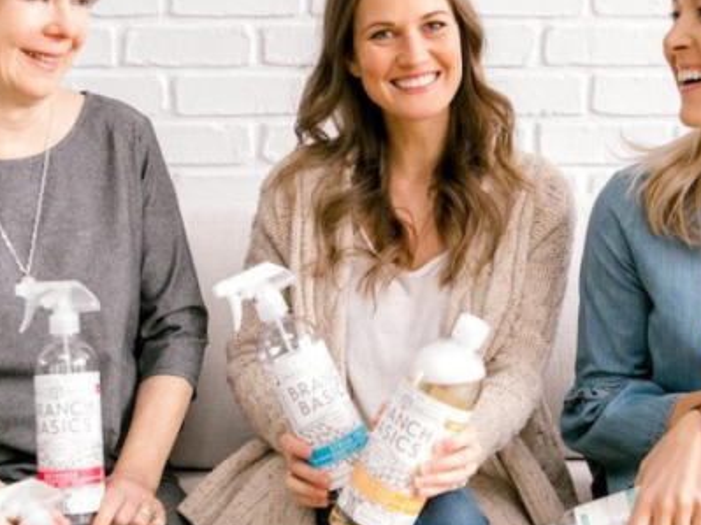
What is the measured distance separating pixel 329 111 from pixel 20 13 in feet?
1.49

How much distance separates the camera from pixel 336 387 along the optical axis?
55.3 inches

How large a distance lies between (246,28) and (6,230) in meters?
0.75

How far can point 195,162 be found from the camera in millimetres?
2313

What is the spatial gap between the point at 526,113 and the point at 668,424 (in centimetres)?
90

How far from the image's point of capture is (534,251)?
171 cm

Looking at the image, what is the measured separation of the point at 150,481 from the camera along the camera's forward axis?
1.62 metres

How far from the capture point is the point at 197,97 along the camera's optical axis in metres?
2.29

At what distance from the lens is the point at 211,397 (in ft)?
6.41

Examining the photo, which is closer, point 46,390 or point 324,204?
point 46,390

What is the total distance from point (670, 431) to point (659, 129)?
1008 millimetres

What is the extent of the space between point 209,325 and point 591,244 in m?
0.62

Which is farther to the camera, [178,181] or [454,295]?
[178,181]

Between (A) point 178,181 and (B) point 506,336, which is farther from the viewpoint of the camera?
(A) point 178,181

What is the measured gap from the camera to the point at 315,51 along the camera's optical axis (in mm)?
2269

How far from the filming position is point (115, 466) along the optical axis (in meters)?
1.66

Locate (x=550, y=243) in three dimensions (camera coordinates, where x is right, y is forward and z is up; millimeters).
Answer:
(268, 1714, 26)

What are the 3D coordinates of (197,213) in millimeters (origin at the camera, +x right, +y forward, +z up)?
(-239, 2015, 77)

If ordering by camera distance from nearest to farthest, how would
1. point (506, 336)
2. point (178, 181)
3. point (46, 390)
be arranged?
point (46, 390), point (506, 336), point (178, 181)

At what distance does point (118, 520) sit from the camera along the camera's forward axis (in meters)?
1.53

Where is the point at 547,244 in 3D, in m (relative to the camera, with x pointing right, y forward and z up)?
(0.26, 1.71, 0.02)

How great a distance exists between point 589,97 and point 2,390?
3.86 feet

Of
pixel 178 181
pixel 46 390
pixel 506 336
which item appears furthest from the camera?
pixel 178 181
